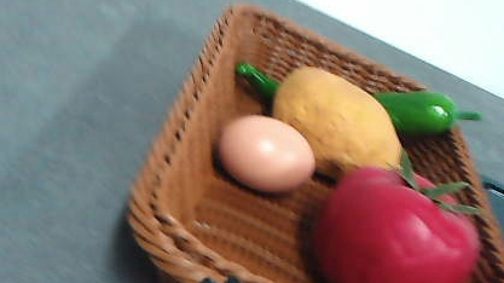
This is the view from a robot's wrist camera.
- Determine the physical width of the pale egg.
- I'd estimate 1.7 in.
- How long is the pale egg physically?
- It's 2.4 in long.
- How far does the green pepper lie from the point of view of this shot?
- Somewhere near 15.5 in.
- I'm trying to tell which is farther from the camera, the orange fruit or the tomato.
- The orange fruit is deeper.
